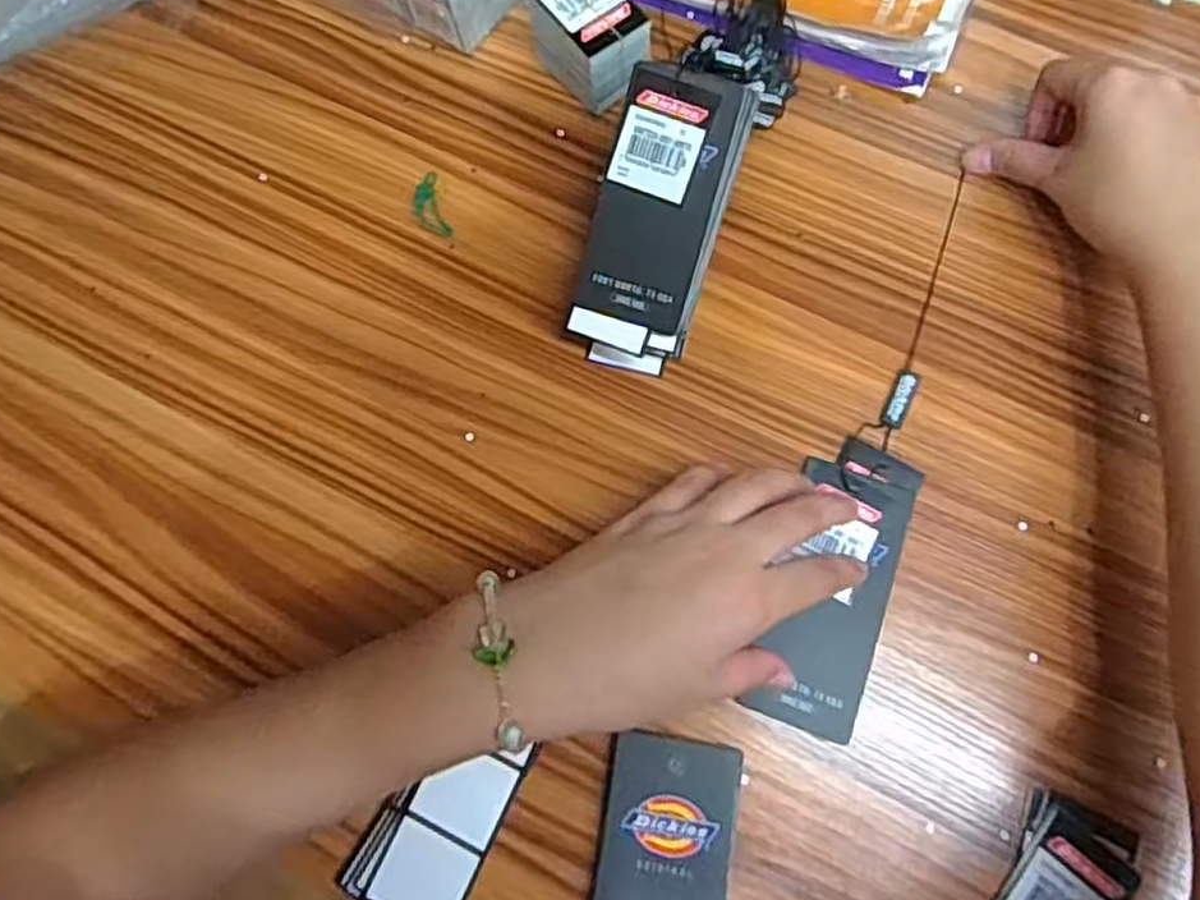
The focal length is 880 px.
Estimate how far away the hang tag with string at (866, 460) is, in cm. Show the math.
Edges: (960, 175), (807, 733)
True span ≈ 26.2 cm
Span in the image = sqrt((960 - 807)^2 + (733 - 175)^2) = 579 px
Depth = focal length * true span / span in the image = 880 * 26.2 / 579 = 39.8 cm
